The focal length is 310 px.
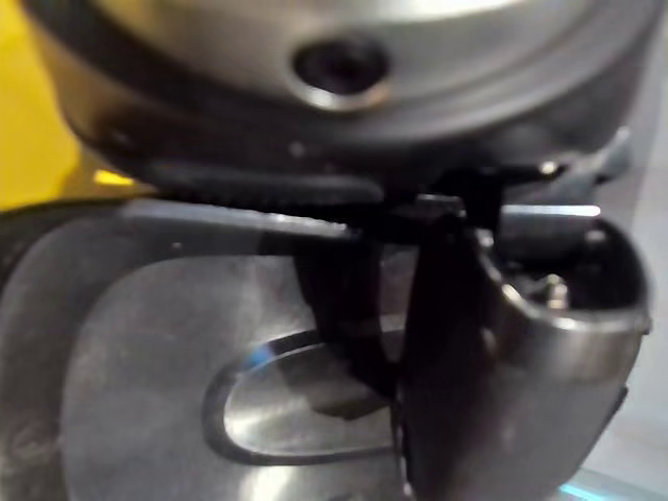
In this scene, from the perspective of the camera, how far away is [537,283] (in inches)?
1.66

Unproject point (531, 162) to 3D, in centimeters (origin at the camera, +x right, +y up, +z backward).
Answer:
(2.6, 1.6, -4.5)

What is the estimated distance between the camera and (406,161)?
4.6 centimetres

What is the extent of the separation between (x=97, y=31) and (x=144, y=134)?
13 millimetres

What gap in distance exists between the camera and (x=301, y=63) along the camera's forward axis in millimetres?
39

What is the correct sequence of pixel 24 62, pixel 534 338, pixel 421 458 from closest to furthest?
pixel 534 338
pixel 421 458
pixel 24 62

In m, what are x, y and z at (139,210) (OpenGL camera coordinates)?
(-0.035, 0.010, -0.053)

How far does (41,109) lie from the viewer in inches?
4.23

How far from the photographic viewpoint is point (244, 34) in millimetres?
38

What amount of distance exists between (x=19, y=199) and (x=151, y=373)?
104 mm

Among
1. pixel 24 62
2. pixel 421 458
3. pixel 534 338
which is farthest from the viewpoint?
pixel 24 62

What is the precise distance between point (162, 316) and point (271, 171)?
4.1 cm

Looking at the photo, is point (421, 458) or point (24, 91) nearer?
point (421, 458)

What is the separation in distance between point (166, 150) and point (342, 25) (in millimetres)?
31

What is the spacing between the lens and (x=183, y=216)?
0.055 metres

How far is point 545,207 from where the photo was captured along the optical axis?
45mm

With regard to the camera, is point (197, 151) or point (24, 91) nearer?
point (197, 151)

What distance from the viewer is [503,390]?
4.4cm

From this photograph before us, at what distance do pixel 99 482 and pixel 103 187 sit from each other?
0.201 feet

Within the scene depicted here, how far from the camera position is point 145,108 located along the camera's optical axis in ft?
0.142

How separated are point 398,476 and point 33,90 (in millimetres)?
176

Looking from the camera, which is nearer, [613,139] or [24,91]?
[613,139]

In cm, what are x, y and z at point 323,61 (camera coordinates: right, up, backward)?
(-0.3, 2.6, -3.9)
